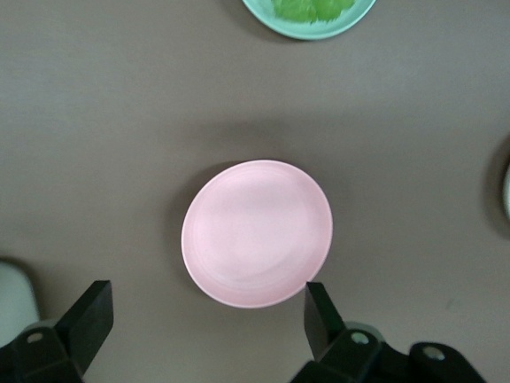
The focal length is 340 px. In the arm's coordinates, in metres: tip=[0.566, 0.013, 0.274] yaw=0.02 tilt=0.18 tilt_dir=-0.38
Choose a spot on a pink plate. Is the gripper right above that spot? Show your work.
Pink plate: pixel (257, 234)
Spot straight below the gripper: (184, 189)
Error right in the picture ≈ 0.094 m
Error up in the picture ≈ -0.066 m
Picture right, in the arm's axes = (cos(yaw), sin(yaw)) = (cos(0.02), sin(0.02)) = (1.000, 0.020)
Picture up, in the arm's axes = (-sin(yaw), cos(yaw)) = (-0.020, 1.000)
Move = error right · picture right + error up · picture up = 0.094 · (1.000, 0.020) + (-0.066) · (-0.020, 1.000) = (0.095, -0.064) m
Goal = tip + move = (0.566, 0.013) + (0.095, -0.064) = (0.661, -0.051) m
Length of the move = √(0.095² + (-0.064)²) = 0.115 m
Lined up (within 0.02 m)? 0.115 ≥ 0.02, so no
